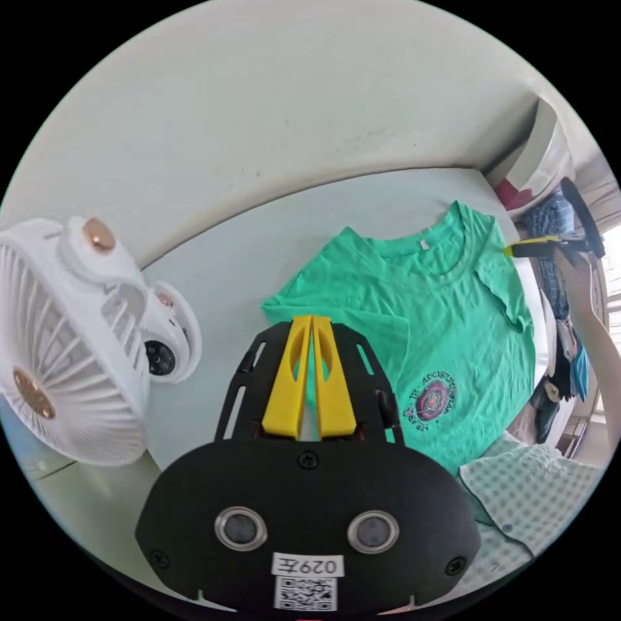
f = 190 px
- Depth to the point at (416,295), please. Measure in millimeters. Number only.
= 236
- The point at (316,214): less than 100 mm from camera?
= no
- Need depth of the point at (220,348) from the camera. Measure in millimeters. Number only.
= 227
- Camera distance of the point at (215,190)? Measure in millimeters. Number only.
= 223
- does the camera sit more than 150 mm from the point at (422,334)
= yes
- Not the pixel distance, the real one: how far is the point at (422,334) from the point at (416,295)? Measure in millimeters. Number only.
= 55
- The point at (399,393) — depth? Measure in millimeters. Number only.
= 218
